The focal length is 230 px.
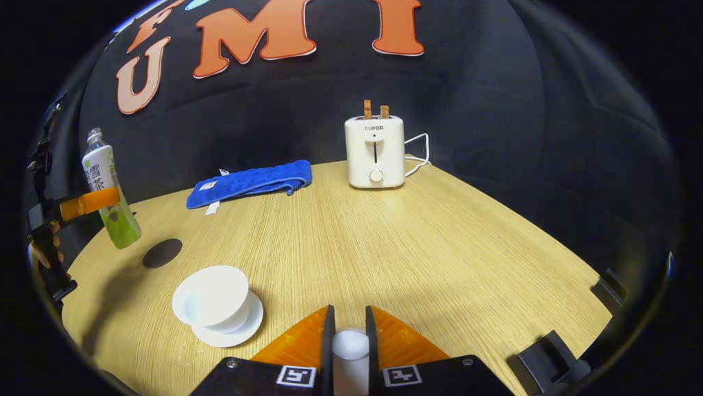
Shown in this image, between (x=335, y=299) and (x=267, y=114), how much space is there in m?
0.621

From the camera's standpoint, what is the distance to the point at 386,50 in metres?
0.548

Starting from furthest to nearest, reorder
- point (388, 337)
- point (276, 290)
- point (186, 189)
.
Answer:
point (186, 189) → point (276, 290) → point (388, 337)

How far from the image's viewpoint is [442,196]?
443mm

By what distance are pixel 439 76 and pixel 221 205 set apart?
2.717 ft

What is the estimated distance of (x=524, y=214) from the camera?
0.594m

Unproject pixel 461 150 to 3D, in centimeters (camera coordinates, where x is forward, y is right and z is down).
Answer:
(70.2, 39.0, -19.6)

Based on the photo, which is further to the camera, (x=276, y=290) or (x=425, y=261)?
(x=425, y=261)

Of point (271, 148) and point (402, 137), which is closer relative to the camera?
point (402, 137)

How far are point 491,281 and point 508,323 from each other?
2.78 inches

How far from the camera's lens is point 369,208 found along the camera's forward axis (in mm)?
417

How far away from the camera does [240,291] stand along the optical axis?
0.520 ft

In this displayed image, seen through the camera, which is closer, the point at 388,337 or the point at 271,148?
the point at 388,337

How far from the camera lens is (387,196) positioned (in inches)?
18.30

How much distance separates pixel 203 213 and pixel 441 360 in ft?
1.810

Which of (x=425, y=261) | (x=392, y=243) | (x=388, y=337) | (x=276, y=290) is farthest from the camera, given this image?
(x=392, y=243)

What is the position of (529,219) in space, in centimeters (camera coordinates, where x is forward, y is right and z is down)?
(58.1, 62.4, 6.7)

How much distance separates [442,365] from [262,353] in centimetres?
8.4

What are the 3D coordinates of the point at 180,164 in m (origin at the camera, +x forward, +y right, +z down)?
(0.597, -0.595, -0.148)

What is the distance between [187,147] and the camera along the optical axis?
57.8 centimetres

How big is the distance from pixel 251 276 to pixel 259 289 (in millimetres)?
32

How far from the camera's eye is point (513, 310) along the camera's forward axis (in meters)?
0.154

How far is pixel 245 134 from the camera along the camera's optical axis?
0.616 metres
